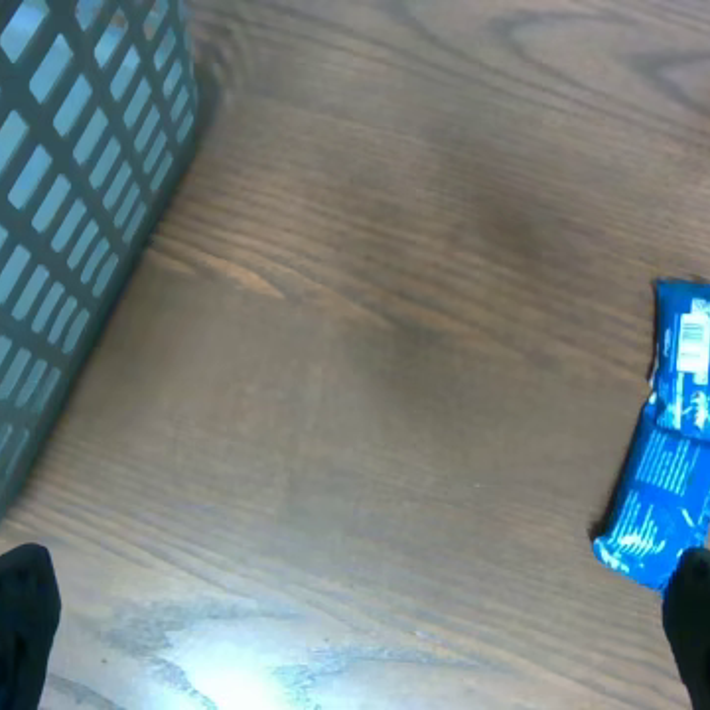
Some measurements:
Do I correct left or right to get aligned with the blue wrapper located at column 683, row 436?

Right

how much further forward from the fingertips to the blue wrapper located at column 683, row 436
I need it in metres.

Approximately 0.246 metres

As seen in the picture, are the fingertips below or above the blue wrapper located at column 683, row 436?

Below

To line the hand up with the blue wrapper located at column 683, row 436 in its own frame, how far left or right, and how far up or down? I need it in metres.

0.192 metres right and 0.136 metres down

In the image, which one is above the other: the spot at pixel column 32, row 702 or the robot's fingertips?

The robot's fingertips

